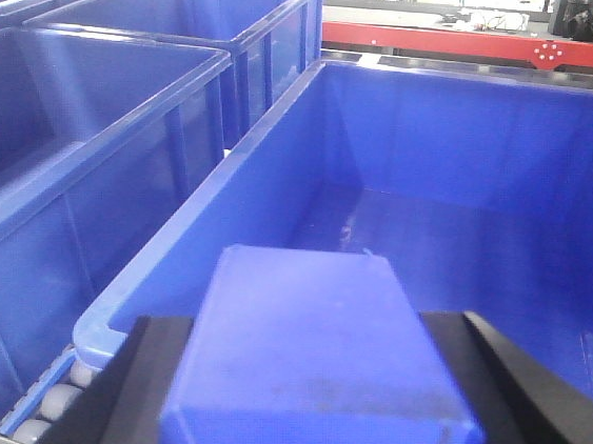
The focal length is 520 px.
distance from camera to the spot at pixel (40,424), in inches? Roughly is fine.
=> 17 inches.
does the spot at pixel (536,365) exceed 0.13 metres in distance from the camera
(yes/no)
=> No.
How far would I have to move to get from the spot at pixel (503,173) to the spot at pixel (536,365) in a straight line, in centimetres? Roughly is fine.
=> 58 centimetres.
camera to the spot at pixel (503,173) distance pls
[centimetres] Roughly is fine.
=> 63 centimetres.
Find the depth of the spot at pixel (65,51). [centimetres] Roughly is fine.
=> 75 centimetres.
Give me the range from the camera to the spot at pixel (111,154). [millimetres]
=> 474 millimetres.
